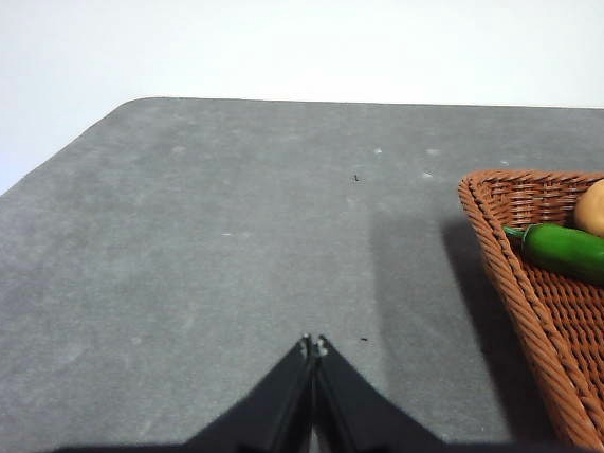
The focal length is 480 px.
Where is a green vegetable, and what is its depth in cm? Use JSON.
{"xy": [574, 253], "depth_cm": 31.1}
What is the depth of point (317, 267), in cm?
37.0
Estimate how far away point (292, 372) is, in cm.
10.7
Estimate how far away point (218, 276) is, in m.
0.36
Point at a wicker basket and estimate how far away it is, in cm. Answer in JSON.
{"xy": [582, 332], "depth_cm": 28.5}
